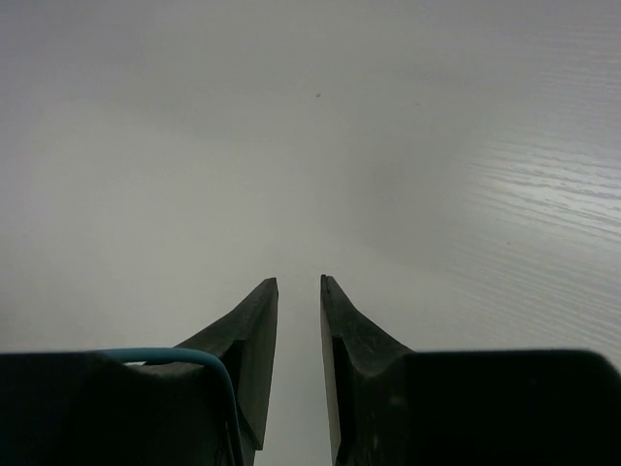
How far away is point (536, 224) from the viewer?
0.710 ft

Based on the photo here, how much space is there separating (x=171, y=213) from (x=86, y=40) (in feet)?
0.696

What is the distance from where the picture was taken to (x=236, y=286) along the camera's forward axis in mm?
291

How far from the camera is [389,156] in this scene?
25.2 cm

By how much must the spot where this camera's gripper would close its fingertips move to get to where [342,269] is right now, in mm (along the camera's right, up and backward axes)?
(25, -3, -110)

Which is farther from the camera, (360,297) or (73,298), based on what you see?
(73,298)

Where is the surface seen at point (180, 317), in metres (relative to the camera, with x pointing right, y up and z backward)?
(-0.106, -0.066, -0.309)

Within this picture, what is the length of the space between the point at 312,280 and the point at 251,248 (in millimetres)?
55

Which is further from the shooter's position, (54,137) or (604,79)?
(54,137)

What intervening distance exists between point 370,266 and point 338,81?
0.132 metres

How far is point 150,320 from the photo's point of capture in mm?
321

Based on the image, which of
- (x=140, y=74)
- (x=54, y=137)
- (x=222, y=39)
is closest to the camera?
(x=222, y=39)

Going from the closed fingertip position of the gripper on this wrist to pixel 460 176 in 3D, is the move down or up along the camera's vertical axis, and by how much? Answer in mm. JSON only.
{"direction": "up", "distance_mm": 56}

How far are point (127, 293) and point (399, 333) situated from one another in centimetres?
23.5

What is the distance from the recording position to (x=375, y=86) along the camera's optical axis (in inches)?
10.19

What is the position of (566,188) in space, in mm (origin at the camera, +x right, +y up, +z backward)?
(142, 26, -212)

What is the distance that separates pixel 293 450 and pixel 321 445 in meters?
0.022

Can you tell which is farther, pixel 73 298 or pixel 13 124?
pixel 13 124

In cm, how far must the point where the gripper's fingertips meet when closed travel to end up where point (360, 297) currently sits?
11.3

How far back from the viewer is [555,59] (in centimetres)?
21.8

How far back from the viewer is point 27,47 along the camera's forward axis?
41.3cm

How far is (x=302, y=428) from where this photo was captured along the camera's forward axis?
0.864ft

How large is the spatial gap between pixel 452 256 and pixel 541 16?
150 millimetres

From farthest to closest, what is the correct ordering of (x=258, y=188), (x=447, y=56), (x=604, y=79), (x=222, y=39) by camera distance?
(x=222, y=39)
(x=258, y=188)
(x=447, y=56)
(x=604, y=79)

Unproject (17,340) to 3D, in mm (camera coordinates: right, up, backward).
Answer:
(-301, -107, -387)

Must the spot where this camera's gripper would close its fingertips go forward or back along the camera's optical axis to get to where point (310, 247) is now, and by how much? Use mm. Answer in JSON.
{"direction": "forward", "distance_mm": 120}

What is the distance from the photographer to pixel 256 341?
0.337 ft
